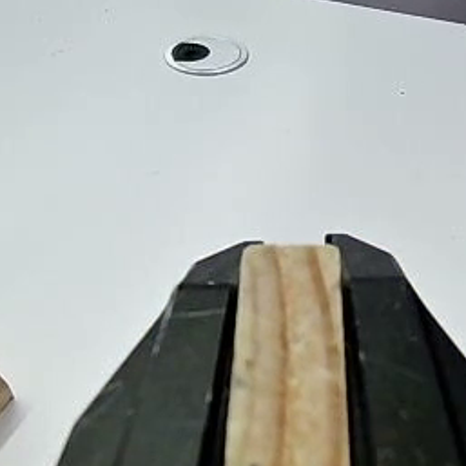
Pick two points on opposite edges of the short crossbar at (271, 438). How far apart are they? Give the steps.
Actual size: about 1.3 cm
Edge pixels: (225, 438), (349, 438)
Size in pixels = 349 - 225 = 124 px
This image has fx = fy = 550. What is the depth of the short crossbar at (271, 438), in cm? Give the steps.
Distance from the camera = focal length * actual size / size in pixels = 550 * 1.3 / 124 = 5.8 cm
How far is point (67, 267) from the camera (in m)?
0.23
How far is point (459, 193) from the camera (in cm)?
26.7
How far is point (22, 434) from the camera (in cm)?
18.0
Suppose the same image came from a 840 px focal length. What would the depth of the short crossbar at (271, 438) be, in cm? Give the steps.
Distance from the camera = focal length * actual size / size in pixels = 840 * 1.3 / 124 = 8.8 cm
